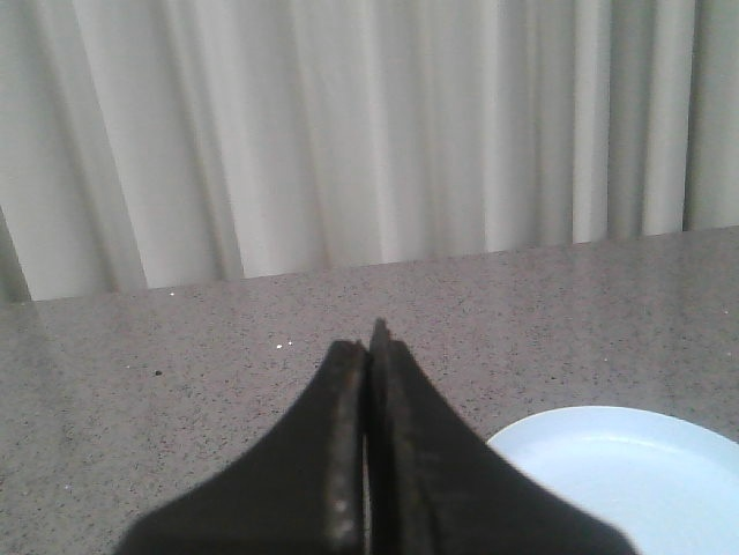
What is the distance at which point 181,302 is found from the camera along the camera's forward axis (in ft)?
2.250

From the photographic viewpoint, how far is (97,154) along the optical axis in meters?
0.684

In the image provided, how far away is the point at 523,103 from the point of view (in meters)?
0.653

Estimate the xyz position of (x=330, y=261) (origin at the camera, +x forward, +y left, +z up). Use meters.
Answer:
(0.737, 0.052, -0.013)

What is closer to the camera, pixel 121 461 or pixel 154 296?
pixel 121 461

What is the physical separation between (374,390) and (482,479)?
0.038 meters

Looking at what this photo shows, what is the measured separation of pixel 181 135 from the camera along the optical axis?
679mm

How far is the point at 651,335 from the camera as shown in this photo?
1.611 feet

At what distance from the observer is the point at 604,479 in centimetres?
35.4

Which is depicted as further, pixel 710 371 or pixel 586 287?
pixel 586 287

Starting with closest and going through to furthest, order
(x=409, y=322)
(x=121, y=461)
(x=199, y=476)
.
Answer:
(x=199, y=476), (x=121, y=461), (x=409, y=322)

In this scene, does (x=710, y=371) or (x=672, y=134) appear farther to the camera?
(x=672, y=134)

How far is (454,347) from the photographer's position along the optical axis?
51.4 cm

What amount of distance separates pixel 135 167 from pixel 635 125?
23.26 inches

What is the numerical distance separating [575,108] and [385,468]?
645 mm

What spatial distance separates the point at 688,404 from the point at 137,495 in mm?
391

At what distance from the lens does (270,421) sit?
447 mm

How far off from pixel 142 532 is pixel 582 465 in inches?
14.42

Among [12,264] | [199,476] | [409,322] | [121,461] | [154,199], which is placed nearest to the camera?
[199,476]

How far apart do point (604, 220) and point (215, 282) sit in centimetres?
49.4

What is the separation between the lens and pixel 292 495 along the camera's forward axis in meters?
0.063

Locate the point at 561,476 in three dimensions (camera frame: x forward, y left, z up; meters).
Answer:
(0.360, -0.121, -0.142)

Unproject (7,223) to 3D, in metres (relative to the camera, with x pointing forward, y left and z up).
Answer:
(0.699, 0.444, 0.034)
